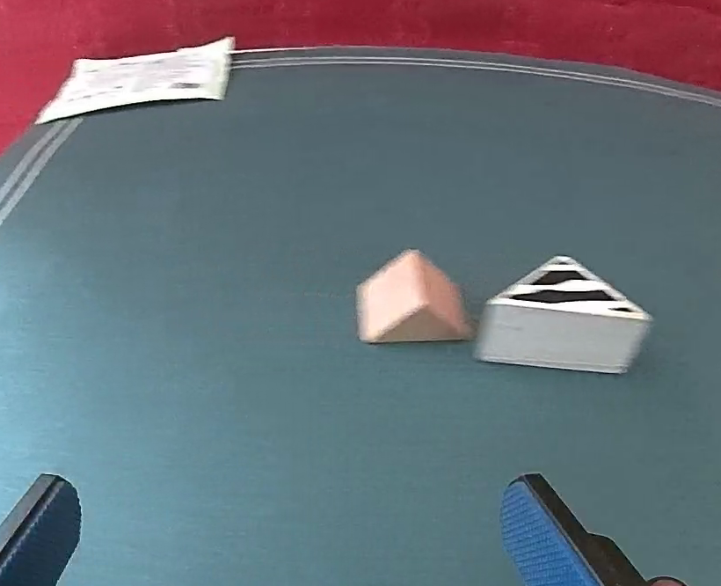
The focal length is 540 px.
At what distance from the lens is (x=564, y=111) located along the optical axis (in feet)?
1.17

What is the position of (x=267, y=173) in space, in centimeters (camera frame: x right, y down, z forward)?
(-4.9, -6.4, 28.4)

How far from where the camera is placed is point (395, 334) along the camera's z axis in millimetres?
196

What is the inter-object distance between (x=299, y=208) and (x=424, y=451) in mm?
140

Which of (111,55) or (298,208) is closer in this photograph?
(298,208)

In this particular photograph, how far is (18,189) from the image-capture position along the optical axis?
28.2 cm

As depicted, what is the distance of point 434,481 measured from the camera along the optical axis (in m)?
0.16

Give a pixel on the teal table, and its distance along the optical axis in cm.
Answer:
[202, 410], 17.7 cm

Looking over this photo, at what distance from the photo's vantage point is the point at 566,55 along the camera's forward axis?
0.44 meters

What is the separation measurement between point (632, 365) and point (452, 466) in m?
0.09

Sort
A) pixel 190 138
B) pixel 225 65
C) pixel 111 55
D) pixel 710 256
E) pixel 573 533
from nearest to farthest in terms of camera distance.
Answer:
pixel 573 533, pixel 710 256, pixel 190 138, pixel 225 65, pixel 111 55

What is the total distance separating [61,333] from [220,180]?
0.396 feet

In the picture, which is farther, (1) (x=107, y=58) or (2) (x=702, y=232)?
(1) (x=107, y=58)

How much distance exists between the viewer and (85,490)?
0.15 m

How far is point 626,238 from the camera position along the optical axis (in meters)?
0.25

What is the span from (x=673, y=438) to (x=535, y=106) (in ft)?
0.86

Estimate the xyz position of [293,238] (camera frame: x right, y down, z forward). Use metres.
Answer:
(-0.030, -0.025, 0.245)

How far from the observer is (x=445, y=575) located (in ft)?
0.45
